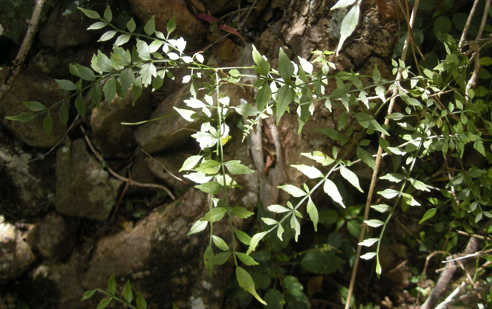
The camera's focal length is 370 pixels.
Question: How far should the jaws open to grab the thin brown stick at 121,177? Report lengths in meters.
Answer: 0.005 m

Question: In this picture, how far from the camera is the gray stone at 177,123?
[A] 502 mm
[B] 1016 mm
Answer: [A] 502 mm

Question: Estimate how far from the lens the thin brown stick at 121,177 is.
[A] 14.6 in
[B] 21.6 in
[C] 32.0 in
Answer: [B] 21.6 in

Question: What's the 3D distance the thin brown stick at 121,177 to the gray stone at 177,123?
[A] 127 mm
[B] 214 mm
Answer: [A] 127 mm

